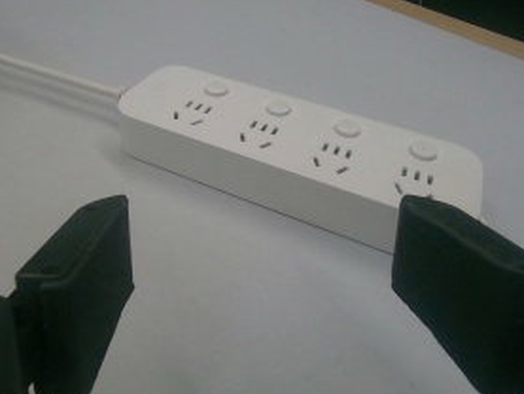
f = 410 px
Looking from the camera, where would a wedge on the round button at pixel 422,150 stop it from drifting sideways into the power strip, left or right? left
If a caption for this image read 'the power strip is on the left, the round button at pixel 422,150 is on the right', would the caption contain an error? no
